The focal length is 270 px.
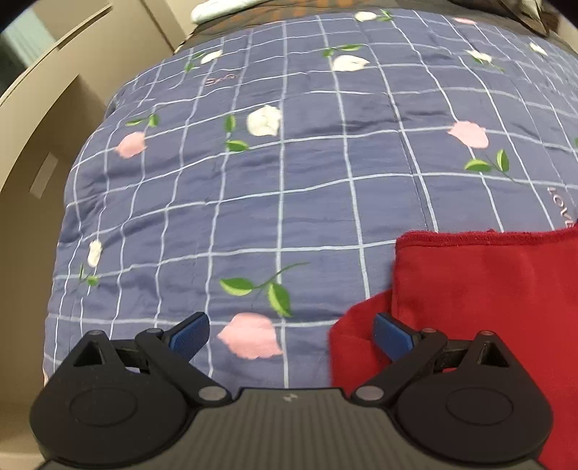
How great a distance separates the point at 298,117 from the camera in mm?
296

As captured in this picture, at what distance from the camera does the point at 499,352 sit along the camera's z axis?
0.231ft

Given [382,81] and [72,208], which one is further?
[72,208]

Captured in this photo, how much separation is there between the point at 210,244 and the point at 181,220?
5.7 cm

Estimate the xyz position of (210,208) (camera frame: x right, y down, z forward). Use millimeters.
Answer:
(-90, -47, 286)

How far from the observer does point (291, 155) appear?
0.936 feet

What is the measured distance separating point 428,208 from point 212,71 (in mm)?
419

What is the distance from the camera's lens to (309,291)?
221mm

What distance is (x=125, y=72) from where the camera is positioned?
92.1 centimetres

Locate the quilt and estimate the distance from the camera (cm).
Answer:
(252, 199), 27.6 cm

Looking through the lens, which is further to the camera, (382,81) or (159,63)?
(159,63)

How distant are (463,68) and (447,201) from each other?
26.1 cm

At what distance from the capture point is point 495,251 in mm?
168

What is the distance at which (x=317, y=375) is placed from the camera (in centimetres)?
19.4

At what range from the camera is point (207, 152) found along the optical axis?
319 mm

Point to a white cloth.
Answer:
(220, 7)

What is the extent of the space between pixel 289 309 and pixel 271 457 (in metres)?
0.179

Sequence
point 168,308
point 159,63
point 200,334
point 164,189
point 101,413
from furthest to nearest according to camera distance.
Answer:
point 159,63 → point 164,189 → point 168,308 → point 200,334 → point 101,413

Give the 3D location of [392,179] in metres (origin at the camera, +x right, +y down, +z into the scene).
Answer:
(0.100, -0.070, 0.245)
